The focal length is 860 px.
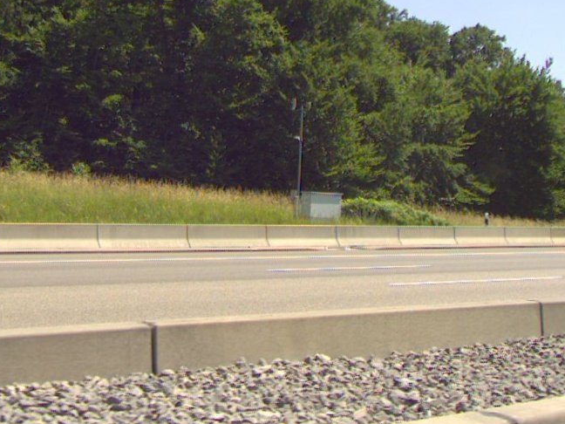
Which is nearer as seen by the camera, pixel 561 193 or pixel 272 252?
pixel 272 252

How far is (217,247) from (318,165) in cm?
2480

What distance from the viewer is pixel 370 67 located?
57.2 metres

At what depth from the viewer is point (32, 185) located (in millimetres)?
31434

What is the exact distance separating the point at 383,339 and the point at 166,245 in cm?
2119

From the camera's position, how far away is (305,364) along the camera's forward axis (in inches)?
193

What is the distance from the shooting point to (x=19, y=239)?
24456 millimetres

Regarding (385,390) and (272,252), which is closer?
(385,390)

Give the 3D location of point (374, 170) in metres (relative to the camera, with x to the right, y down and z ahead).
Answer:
(5.93, -2.70, 60.82)

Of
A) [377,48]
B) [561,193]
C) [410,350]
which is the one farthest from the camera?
[561,193]

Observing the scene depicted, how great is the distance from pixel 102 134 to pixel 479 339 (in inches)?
1829

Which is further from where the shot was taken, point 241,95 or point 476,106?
point 476,106

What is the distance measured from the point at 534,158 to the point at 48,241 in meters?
53.0

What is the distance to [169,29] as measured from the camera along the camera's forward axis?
62.1m

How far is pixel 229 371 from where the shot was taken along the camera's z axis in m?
4.63

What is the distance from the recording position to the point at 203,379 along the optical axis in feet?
13.7

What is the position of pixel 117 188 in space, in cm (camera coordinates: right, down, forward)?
(-666, -90, 3425)

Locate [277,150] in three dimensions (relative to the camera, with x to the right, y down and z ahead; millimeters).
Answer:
(-392, -3378, 50058)

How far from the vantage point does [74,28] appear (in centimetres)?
5211

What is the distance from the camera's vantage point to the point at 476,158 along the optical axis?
74.7 m

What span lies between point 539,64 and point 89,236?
5461cm

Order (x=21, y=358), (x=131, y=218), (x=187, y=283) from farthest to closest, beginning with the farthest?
(x=131, y=218), (x=187, y=283), (x=21, y=358)

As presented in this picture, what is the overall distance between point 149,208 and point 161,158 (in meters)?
18.2
